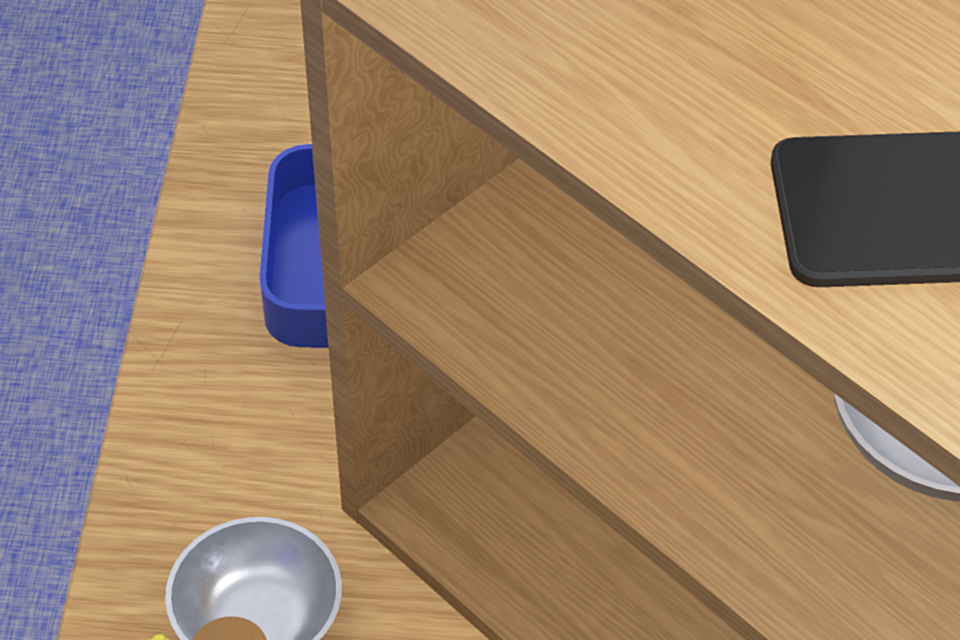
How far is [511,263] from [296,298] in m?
0.285

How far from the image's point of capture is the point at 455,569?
117.9 cm

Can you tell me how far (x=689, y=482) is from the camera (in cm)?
97.7

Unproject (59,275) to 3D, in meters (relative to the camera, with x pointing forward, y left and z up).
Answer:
(2.153, 0.424, 0.045)

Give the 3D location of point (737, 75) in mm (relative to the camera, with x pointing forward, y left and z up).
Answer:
(860, -104, 98)

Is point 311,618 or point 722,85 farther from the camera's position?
point 311,618

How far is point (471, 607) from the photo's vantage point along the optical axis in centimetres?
116.4

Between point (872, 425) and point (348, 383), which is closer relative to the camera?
point (872, 425)

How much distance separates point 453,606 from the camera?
3.865 feet

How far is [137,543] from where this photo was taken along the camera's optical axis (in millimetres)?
1204

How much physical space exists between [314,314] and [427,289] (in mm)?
231

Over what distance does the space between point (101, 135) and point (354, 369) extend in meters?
1.237

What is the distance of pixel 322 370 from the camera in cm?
128.0

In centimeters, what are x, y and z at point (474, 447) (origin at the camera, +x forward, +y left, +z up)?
(122.9, 0.3, -7.3)

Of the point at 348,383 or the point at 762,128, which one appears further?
the point at 348,383

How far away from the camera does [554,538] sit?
3.909ft

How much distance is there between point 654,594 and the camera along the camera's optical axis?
3.837 feet

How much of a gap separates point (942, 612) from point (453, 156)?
0.321 m

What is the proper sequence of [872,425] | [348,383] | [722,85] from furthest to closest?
[348,383] > [872,425] > [722,85]

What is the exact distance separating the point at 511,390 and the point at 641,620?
21.2 centimetres

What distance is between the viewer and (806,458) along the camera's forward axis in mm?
985

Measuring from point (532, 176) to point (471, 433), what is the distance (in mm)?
202

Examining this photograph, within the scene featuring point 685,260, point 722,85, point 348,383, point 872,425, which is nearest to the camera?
point 685,260
